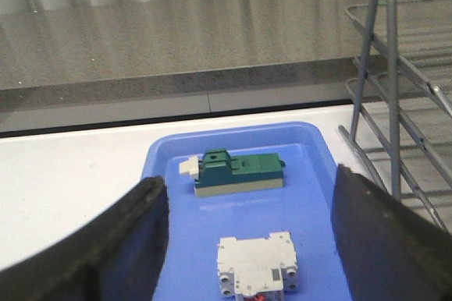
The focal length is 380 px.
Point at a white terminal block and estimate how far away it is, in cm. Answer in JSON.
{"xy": [255, 266], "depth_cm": 37.0}
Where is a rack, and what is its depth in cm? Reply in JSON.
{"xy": [417, 73], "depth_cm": 35.5}
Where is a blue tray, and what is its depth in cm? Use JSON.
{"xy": [297, 207], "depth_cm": 48.6}
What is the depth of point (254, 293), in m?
0.346
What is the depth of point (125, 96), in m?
0.683
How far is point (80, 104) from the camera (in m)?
0.686
